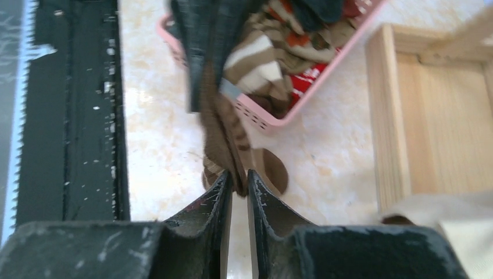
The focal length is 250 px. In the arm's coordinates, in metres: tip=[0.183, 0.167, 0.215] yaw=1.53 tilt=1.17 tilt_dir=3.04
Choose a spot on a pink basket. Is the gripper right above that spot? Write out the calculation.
Pink basket: pixel (271, 124)
Going straight down, the gripper lands at: (240, 175)
Gap right in the picture ≈ 0.051 m
Gap up in the picture ≈ 0.080 m
Picture right, in the arm's axes = (cos(yaw), sin(yaw)) = (cos(1.53), sin(1.53)) = (0.041, 0.999)
Picture up, in the arm's axes = (-sin(yaw), cos(yaw)) = (-0.999, 0.041)
Move = gap right · picture right + gap up · picture up = 0.051 · (0.041, 0.999) + 0.080 · (-0.999, 0.041) = (-0.078, 0.054) m
New position = tip + move = (0.183, 0.167) + (-0.078, 0.054) = (0.105, 0.221) m
Distance to move = √((-0.078)² + 0.054²) = 0.095 m
Lined up (within 0.02 m)? 0.095 ≥ 0.02, so no
